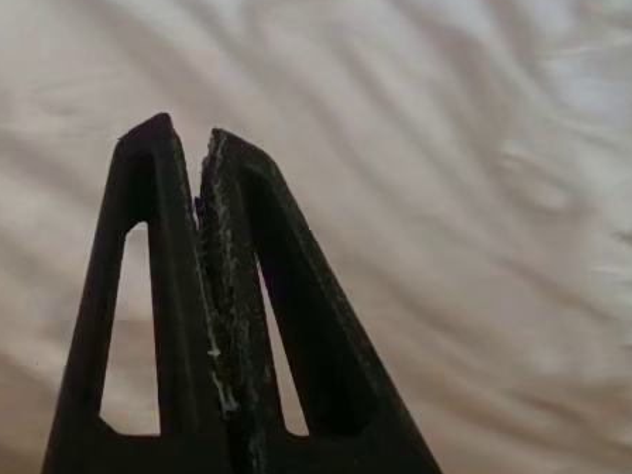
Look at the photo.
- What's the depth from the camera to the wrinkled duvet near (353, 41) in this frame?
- 40.2 centimeters
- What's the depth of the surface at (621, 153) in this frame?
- 39.3 centimeters
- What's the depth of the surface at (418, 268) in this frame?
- 35.6 centimeters
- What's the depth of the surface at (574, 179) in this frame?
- 39.1 centimeters
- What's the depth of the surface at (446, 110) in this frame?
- 39.1 centimeters
